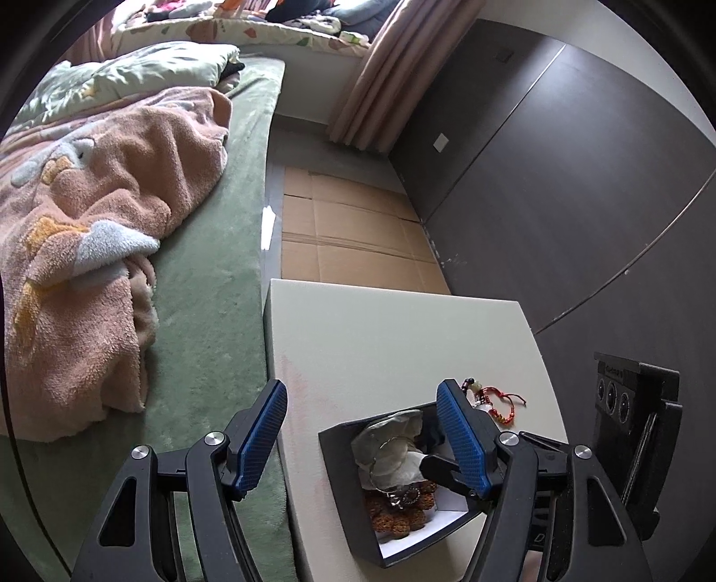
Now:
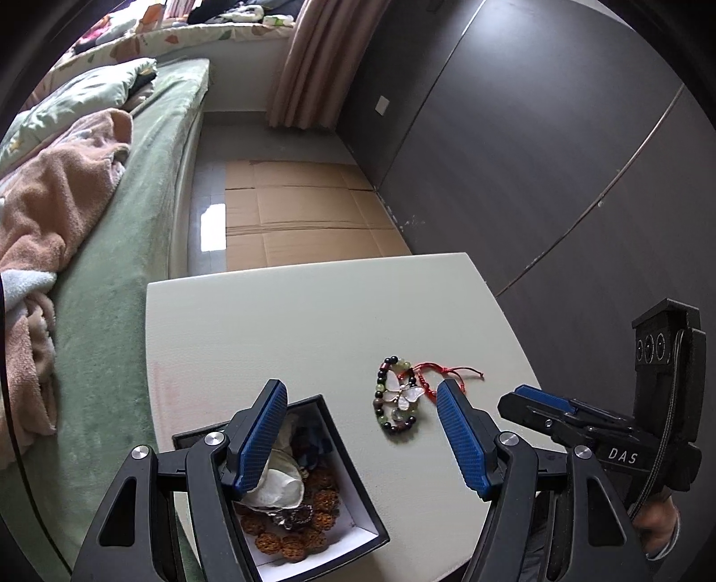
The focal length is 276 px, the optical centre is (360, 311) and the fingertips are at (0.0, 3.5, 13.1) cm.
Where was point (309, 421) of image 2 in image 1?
[433, 419]
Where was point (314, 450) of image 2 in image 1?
[432, 442]
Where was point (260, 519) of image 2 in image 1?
[382, 499]
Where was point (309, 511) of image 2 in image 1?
[417, 493]
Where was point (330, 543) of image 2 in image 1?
[426, 521]
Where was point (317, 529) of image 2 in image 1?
[421, 509]
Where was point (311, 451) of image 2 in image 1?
[430, 443]
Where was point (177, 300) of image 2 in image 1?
[295, 300]
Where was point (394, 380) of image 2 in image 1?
[472, 397]
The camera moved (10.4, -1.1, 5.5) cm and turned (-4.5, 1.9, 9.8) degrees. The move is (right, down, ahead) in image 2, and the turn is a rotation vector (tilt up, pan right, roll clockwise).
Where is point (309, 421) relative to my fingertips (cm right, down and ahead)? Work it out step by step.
Match in image 1: (433, 419)
Lens distortion: too large to triangulate
Estimated depth ≈ 17.4 cm
Right of the camera ≈ -3.4 cm
Down from the camera ≈ 7.5 cm
From the fingertips = (right, down, depth) − fingertips = (-3.4, 7.5, 17.4) − (0.0, 3.5, 13.1) = (-3.4, 4.0, 4.3) cm
Between the fingers? no
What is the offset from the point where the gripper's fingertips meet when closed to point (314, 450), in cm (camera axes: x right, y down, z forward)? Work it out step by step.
Match in image 1: (432, 442)
Lens distortion: too large to triangulate
Estimated depth ≈ 17.2 cm
Right of the camera ≈ -3.2 cm
Down from the camera ≈ 9.6 cm
From the fingertips = (right, down, depth) − fingertips = (-3.2, 9.6, 17.2) − (0.0, 3.5, 13.1) = (-3.2, 6.1, 4.1) cm
Between the fingers? no
